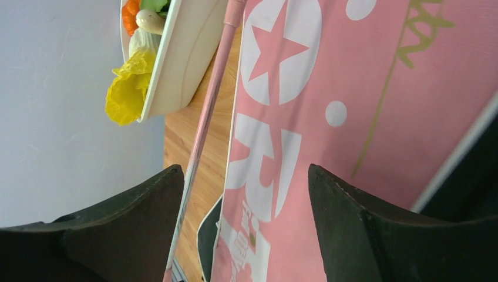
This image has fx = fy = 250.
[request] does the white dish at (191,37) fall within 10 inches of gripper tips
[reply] Yes.
